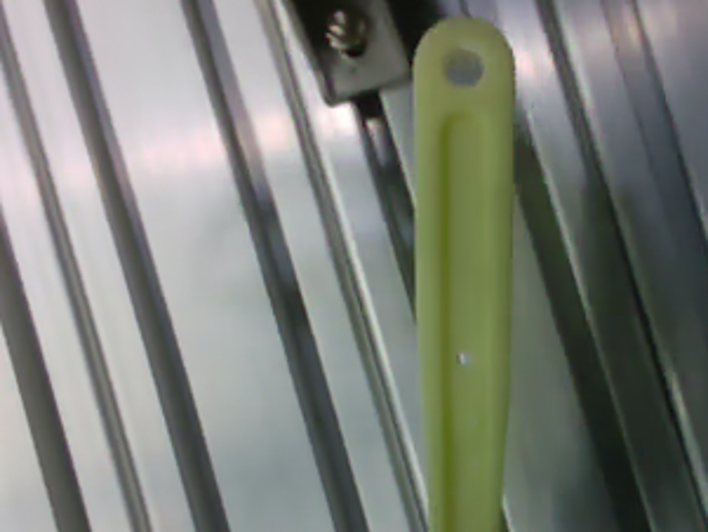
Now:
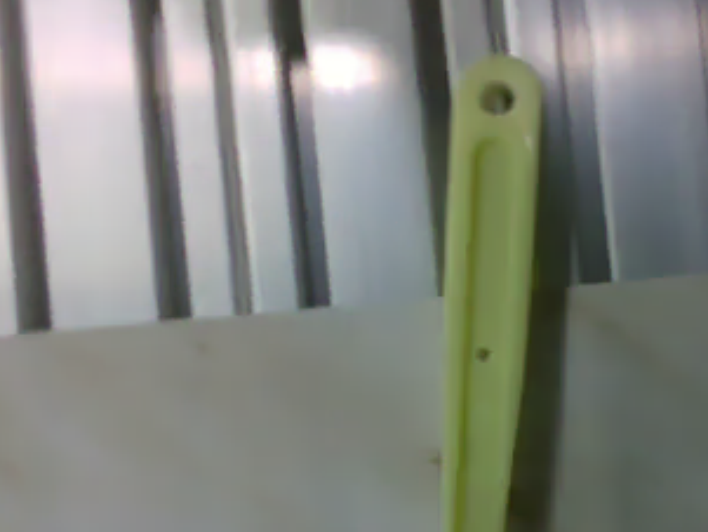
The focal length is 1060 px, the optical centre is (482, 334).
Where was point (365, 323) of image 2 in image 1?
out of view
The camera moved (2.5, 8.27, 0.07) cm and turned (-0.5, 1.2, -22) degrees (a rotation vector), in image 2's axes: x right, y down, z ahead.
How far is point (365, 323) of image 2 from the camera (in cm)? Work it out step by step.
Same point in image 1: out of view, so can't triangulate
Depth by eye ≈ 30.8 cm
